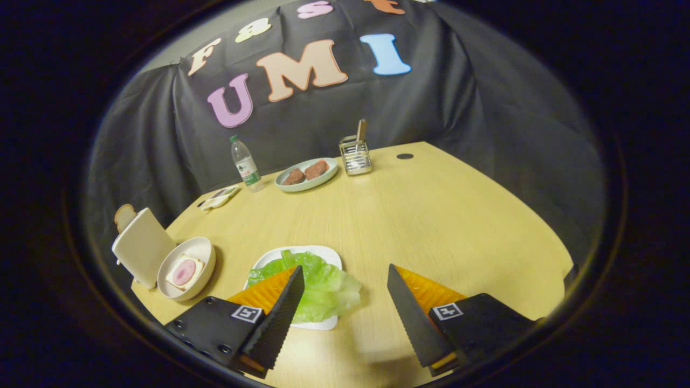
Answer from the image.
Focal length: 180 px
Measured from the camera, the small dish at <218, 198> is 60.0 centimeters away.
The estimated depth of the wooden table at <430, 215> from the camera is 28.2 centimeters.
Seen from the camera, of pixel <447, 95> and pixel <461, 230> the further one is pixel <447, 95>.
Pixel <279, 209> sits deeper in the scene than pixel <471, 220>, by 18.3 centimeters.
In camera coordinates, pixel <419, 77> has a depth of 55.9 centimeters.
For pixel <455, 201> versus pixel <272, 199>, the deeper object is pixel <272, 199>.
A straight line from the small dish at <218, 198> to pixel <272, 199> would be 33.8 centimeters long.
